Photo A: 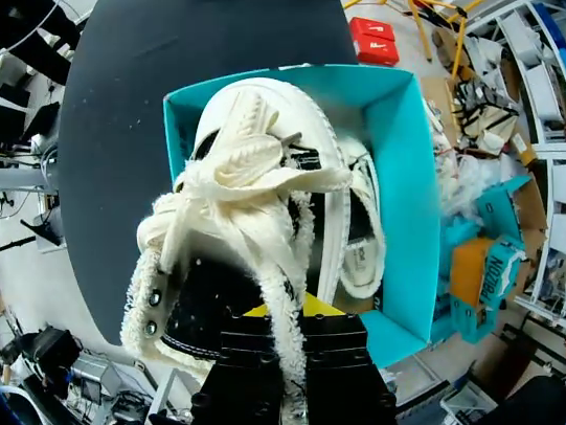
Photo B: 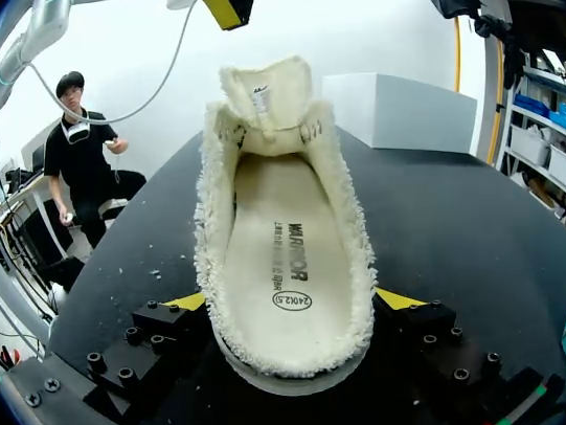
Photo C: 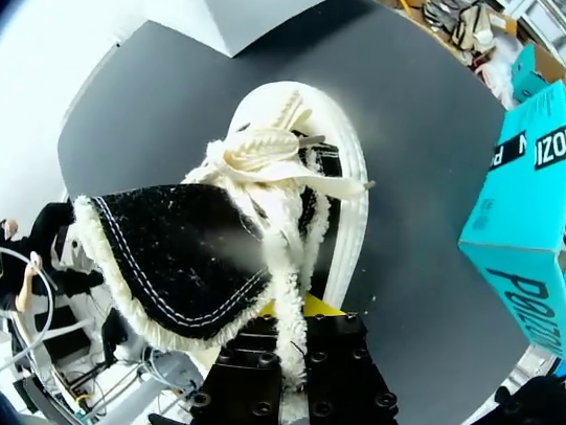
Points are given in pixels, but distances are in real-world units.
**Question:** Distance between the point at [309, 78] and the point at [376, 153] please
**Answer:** That's roughly 5.2 inches.

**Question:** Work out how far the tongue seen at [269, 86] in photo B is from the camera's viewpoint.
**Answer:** Somewhere near 6.1 inches.

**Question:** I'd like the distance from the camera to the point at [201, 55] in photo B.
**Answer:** Close to 44.7 inches.

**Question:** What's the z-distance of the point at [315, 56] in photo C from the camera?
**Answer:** It's roughly 9.9 inches from the lens.

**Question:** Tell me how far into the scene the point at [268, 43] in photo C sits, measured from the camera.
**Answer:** 10.3 inches or so.

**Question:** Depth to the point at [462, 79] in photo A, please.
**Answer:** Estimated at 41.7 inches.

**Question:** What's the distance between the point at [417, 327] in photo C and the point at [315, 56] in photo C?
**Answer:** approx 15.2 inches

